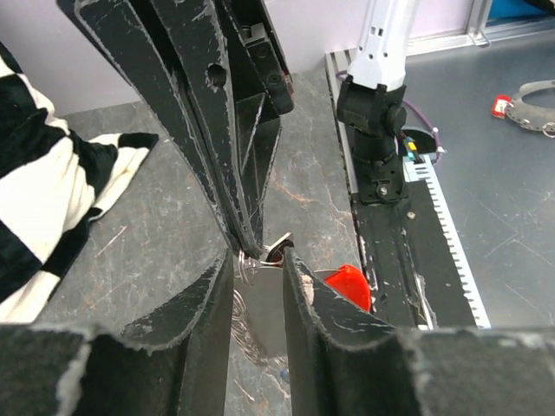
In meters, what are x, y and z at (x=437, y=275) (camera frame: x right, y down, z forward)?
(0.202, 0.085, 0.483)

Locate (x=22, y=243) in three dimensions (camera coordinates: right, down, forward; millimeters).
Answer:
(-373, 52, 527)

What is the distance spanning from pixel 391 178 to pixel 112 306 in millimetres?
453

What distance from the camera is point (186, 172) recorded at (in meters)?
0.669

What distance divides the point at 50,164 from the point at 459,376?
2.122ft

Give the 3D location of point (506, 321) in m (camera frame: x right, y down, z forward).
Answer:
(0.263, 0.131, 0.439)

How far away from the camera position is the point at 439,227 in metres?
0.522

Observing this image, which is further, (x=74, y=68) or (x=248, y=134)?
(x=74, y=68)

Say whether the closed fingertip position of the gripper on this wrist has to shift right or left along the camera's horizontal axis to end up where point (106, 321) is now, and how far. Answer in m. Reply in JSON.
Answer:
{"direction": "left", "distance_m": 0.235}

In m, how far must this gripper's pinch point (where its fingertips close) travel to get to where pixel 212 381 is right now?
0.067

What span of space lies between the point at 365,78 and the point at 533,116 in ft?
1.025

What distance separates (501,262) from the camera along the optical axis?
0.482 m

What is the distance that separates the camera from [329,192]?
23.31 inches

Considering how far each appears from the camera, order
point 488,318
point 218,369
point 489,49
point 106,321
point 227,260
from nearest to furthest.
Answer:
1. point 218,369
2. point 227,260
3. point 488,318
4. point 106,321
5. point 489,49

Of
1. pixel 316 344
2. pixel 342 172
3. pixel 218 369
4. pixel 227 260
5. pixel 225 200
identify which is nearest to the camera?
pixel 316 344

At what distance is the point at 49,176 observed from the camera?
0.556 metres

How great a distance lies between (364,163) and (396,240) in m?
0.136

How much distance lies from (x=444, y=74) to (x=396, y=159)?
0.247 meters

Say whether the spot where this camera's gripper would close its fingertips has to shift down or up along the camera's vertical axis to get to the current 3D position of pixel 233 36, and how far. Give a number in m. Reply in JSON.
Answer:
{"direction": "up", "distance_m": 0.094}

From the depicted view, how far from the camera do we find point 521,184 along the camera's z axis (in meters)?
0.543

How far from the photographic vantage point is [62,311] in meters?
0.540

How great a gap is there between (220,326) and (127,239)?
0.549m

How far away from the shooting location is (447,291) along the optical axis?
46.9 centimetres

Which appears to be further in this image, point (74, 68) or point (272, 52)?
point (74, 68)

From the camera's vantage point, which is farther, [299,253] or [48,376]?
[299,253]

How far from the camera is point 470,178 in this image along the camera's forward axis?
0.562m

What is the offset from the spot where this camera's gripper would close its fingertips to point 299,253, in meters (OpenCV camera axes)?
(0.039, 0.046, 0.388)
